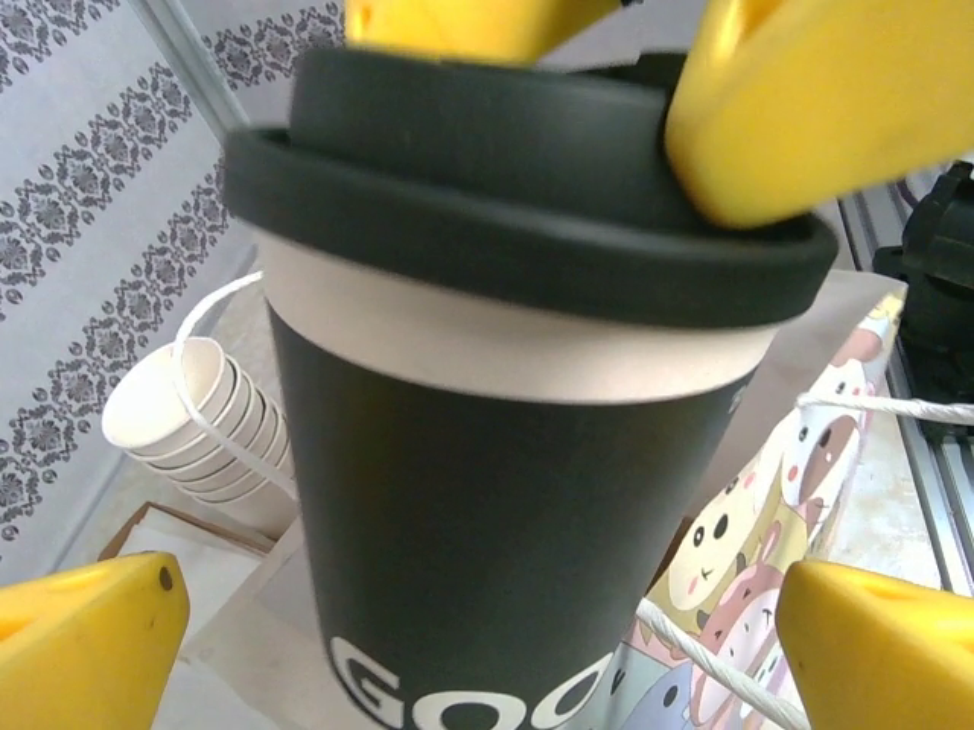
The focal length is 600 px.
Q: Do the fingers need to come up or go down in the wrist cam's view to aim at the coffee located at (502, 502)?
A: The answer is up.
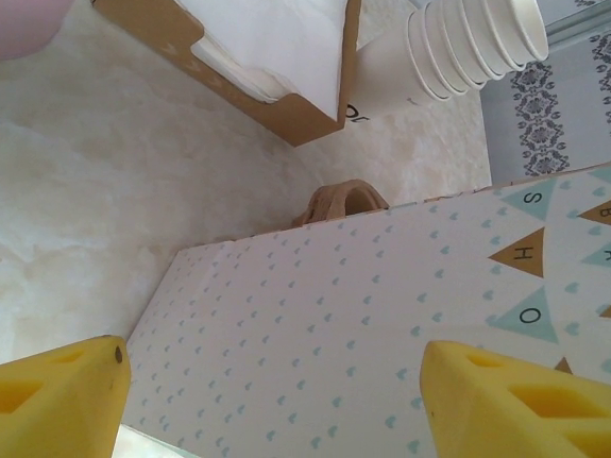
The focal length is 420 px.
Q: Do the fingers need to come up or go down in the wrist cam's view to aim at the brown napkin box located at (259, 44)?
A: The answer is up.
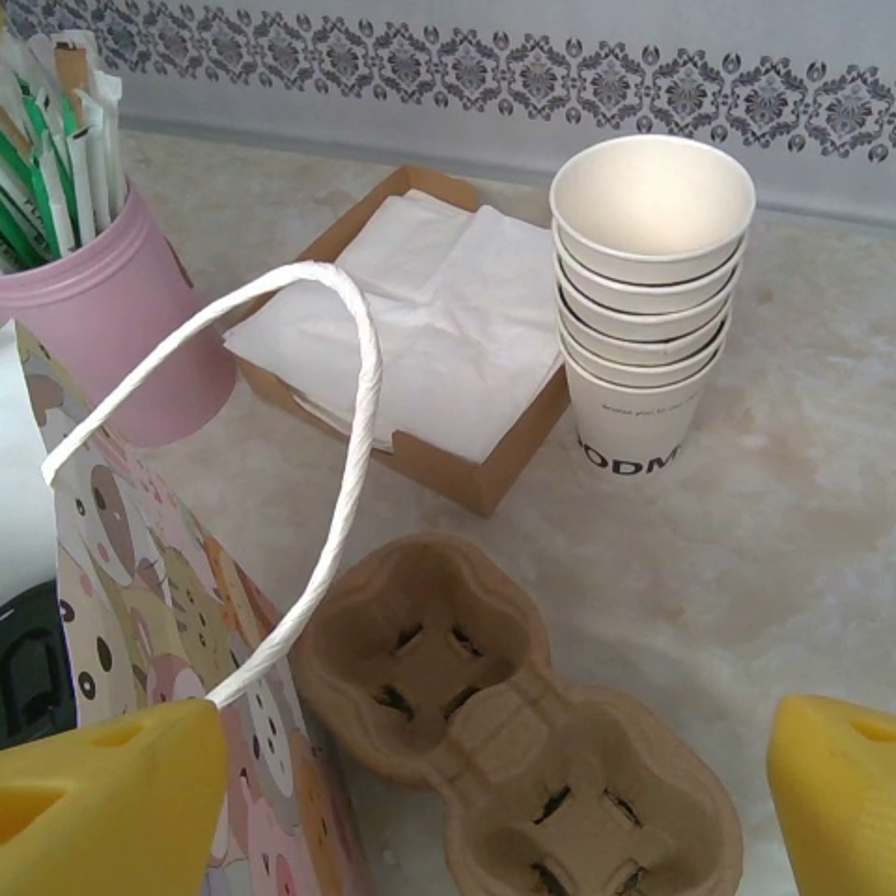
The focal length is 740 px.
Q: Do the fingers need to come up or go down in the wrist cam's view to aim at the brown pulp cup carrier located at (512, 747)?
A: The answer is down.
